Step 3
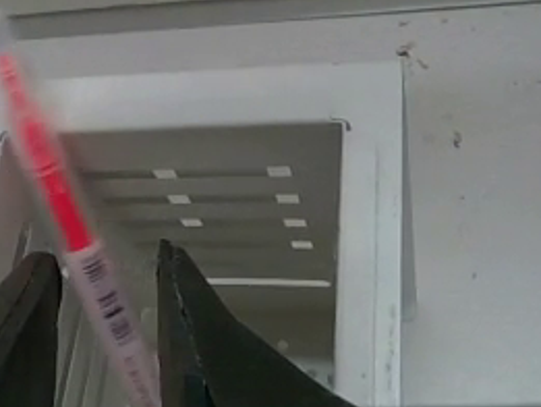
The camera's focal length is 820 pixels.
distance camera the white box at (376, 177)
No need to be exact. 16cm.
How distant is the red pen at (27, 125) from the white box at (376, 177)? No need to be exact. 7cm.
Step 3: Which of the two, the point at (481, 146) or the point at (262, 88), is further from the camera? The point at (481, 146).
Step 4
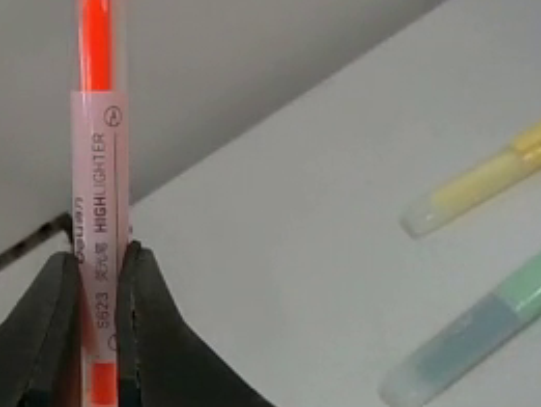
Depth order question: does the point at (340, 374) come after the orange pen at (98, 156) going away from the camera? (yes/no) Yes.
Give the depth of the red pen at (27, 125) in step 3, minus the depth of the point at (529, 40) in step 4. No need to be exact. -42cm.
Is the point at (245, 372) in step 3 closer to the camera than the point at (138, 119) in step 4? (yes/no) Yes.
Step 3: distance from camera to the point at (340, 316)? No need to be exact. 14cm.
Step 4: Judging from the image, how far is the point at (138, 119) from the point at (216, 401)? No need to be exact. 63cm.
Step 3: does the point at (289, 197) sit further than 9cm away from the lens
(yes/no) Yes.
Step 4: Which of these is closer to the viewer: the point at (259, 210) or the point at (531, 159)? The point at (531, 159).
